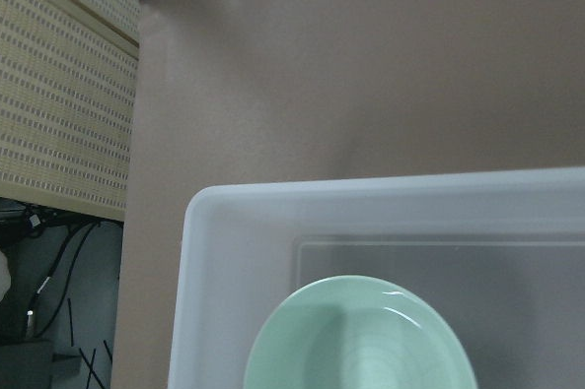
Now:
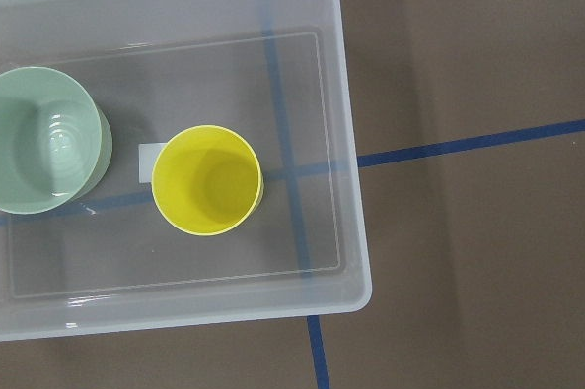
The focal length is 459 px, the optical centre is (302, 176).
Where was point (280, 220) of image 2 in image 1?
out of view
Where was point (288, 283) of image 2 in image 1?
out of view
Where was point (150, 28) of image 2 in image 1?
[560, 222]
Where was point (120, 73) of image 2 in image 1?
[477, 275]
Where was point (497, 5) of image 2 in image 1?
out of view
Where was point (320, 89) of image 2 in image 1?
out of view
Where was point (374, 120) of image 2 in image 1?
out of view
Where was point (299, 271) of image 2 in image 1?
out of view
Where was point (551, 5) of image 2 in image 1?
out of view
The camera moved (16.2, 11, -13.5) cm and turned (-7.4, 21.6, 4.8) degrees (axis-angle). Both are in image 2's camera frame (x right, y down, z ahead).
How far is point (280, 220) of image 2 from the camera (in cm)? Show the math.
In image 1: out of view, so can't triangulate
Estimated depth ≈ 39.5 cm
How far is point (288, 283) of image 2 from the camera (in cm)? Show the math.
In image 1: out of view, so can't triangulate
Estimated depth ≈ 38.1 cm
